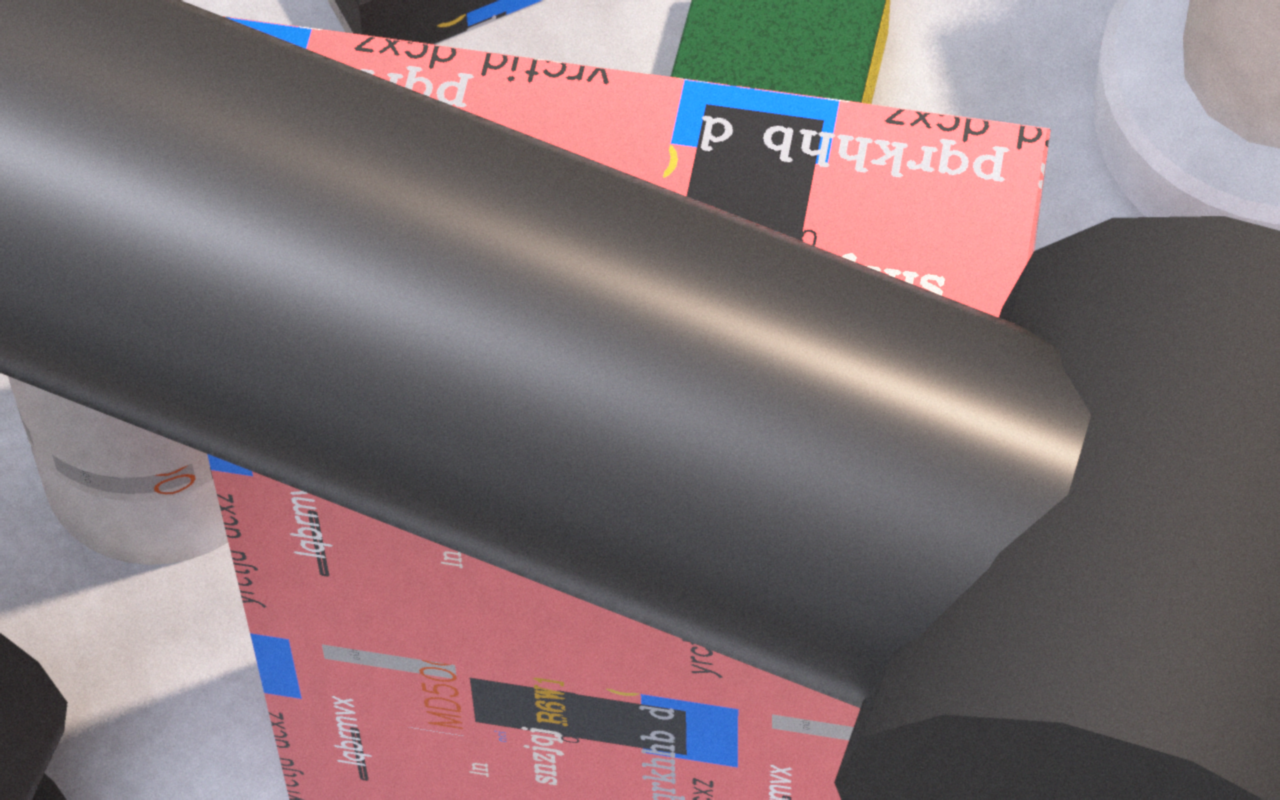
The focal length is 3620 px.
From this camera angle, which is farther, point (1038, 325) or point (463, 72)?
point (463, 72)

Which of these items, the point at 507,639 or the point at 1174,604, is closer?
the point at 1174,604

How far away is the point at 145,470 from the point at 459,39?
22.8 cm

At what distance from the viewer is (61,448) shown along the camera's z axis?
107.9 cm

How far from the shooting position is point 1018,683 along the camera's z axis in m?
0.59

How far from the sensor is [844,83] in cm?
117.4

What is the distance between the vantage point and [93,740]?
1098 millimetres

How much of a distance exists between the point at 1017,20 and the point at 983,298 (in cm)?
44.7

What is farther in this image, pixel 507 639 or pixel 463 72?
pixel 507 639

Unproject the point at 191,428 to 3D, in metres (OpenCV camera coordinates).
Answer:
(-0.078, 0.005, 0.632)

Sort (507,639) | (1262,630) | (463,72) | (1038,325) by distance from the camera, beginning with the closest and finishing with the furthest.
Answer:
(1262,630) < (1038,325) < (463,72) < (507,639)

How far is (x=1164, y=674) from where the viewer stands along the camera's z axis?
0.59 meters

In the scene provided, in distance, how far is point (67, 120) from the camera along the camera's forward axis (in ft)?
2.01

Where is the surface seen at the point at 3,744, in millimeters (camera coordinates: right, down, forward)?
(-170, 92, 967)

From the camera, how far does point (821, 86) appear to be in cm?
117.4

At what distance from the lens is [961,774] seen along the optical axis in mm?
610

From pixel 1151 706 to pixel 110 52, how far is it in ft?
0.68

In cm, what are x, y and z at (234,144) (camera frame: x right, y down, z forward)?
(-6.9, -4.3, 61.5)

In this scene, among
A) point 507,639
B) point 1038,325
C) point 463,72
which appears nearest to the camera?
point 1038,325

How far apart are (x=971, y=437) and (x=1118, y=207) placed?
594mm

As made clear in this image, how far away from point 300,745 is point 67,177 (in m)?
0.46

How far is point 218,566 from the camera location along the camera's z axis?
1129 millimetres

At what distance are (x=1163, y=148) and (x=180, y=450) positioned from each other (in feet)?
1.09
